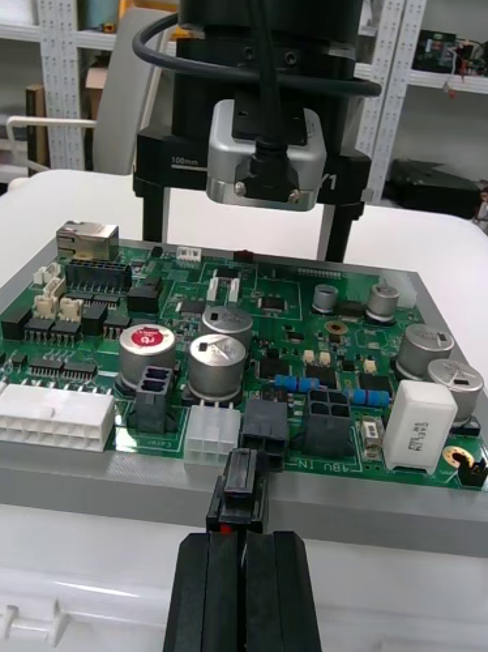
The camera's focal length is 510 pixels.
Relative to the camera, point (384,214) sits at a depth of 80.7 cm.
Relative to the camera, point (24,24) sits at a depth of 219.1 cm.
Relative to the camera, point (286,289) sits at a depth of 23.7 cm.
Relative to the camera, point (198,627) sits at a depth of 8.4 cm.
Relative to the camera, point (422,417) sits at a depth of 13.2 cm.
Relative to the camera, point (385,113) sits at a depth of 224.2 cm.
